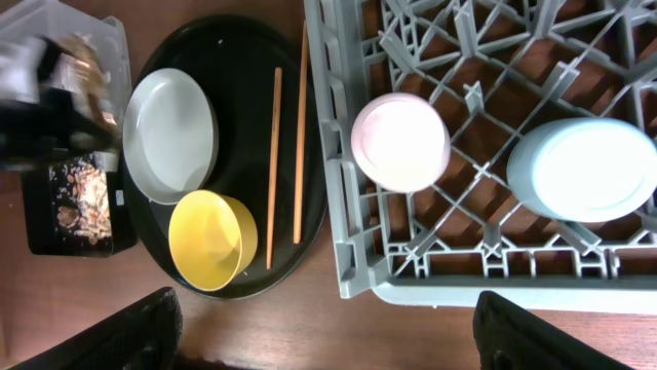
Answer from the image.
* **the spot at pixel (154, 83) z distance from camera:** 18.8 inches
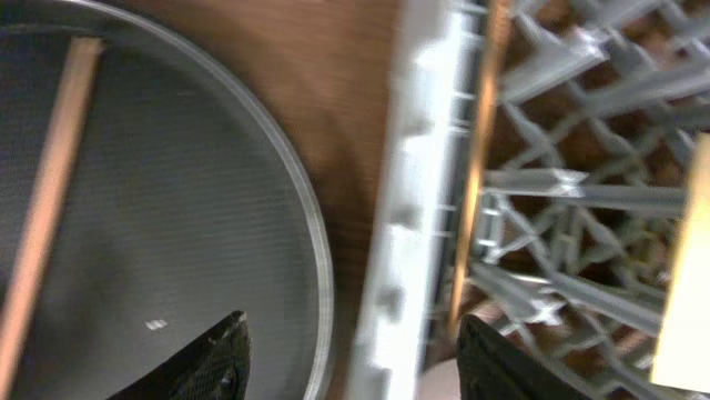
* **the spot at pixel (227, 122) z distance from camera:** 9.2 inches
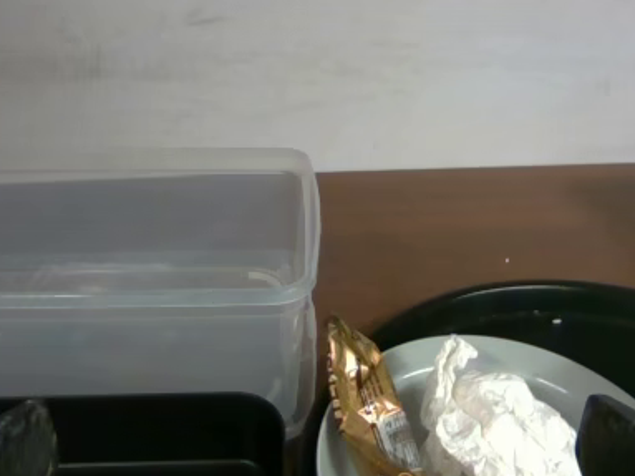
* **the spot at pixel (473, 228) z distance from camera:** 20.8 inches
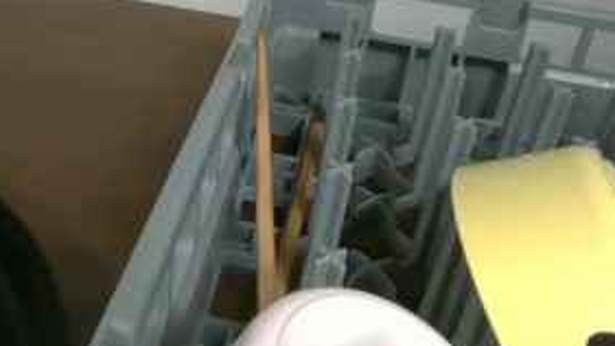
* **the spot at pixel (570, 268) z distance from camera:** 9.2 inches
